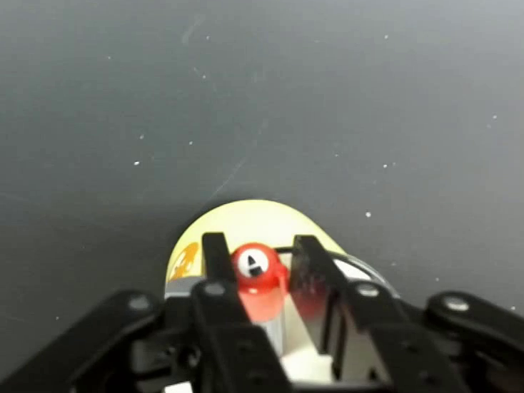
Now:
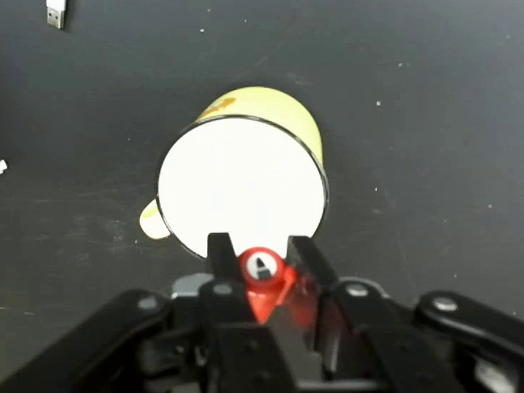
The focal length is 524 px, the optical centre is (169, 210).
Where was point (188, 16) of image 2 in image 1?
[116, 148]
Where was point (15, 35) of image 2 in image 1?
out of view
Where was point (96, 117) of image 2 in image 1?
[6, 297]
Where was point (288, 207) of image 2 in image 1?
hidden
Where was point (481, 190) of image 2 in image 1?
[502, 289]
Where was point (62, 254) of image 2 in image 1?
out of view
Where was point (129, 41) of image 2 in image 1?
[40, 190]
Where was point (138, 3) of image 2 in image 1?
[45, 142]
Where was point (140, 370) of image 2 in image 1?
on the gripper
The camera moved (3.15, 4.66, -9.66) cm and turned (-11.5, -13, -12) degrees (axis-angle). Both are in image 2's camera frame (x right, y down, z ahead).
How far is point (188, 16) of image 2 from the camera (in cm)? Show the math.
Match in image 1: (116, 148)
Lens distortion: small
Without the rotation = (116, 148) rotated by (11.5, 13, 12) degrees = (262, 39)
Parallax in x = 262 − 188 = 74 px
Pixels from centre = 262 − 169 = 93 px
Depth = (focal length × move right − pixels from centre × move ahead) / parallax = (524 × 3.15 − 93 × (-9.66)) / 74 = (1650.6 − (-898.38)) / 74 = 2548.98 / 74 = 34.4 cm
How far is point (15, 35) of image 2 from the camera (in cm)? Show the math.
Match in image 1: out of view, so can't triangulate
Estimated depth ≈ 38.2 cm
